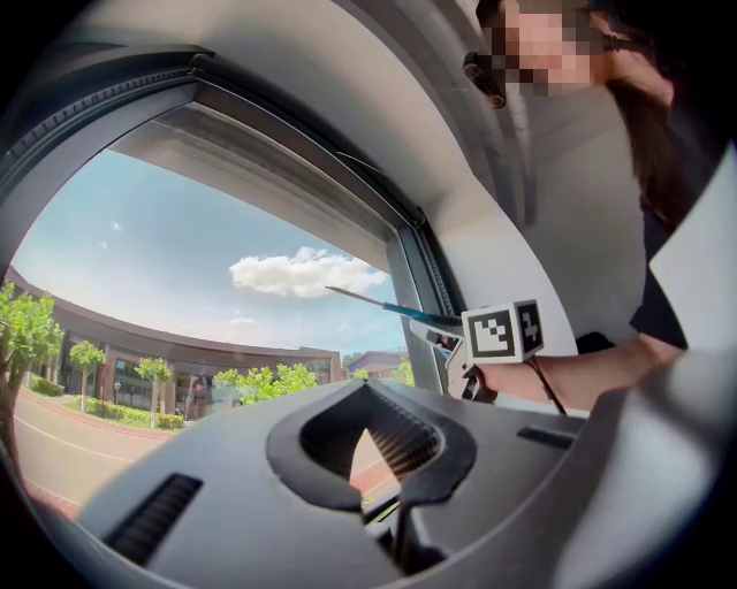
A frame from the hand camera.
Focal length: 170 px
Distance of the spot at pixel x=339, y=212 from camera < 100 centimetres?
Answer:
yes
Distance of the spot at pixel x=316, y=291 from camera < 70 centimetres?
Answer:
yes
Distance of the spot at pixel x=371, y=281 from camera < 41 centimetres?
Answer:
no
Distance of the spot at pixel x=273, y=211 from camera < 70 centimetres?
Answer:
yes
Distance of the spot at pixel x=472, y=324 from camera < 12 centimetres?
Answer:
no
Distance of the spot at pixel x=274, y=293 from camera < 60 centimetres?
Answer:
yes
